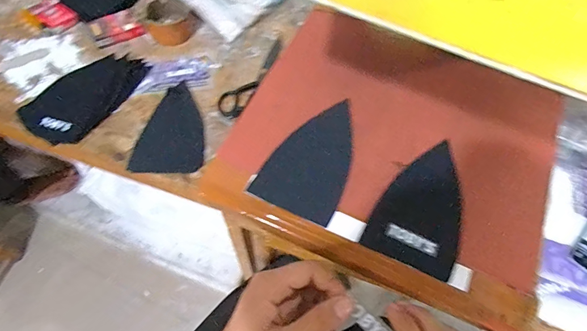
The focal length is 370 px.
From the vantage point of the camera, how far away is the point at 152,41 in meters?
0.744

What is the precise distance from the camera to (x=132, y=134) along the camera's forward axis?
0.639m

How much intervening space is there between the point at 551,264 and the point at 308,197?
1.257ft

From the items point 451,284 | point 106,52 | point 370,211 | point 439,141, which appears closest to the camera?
point 451,284

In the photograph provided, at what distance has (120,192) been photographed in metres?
1.249

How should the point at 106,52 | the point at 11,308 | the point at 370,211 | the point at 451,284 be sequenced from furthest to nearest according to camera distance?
1. the point at 11,308
2. the point at 106,52
3. the point at 370,211
4. the point at 451,284

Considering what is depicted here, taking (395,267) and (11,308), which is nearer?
(395,267)

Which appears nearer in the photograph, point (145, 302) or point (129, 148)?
point (129, 148)

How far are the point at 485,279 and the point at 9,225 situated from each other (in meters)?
1.613

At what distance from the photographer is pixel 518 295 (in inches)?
14.71

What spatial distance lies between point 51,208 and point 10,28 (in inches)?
28.94

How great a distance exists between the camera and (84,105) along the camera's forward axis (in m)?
0.670

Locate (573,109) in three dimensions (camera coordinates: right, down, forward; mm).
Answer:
(458, -92, 605)

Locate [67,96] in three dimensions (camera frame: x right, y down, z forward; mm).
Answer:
(-402, -123, 676)

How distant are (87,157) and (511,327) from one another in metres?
0.642

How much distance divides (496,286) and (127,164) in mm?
543

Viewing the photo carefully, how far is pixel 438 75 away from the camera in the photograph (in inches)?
19.12

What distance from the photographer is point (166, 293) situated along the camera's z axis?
1256 millimetres

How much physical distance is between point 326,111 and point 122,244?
104.2 centimetres

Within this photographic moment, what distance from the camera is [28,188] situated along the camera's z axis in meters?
1.364

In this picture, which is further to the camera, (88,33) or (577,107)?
(88,33)

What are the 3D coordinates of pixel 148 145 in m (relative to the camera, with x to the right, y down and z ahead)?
(-0.243, -0.034, 0.635)

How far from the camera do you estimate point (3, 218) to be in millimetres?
1389
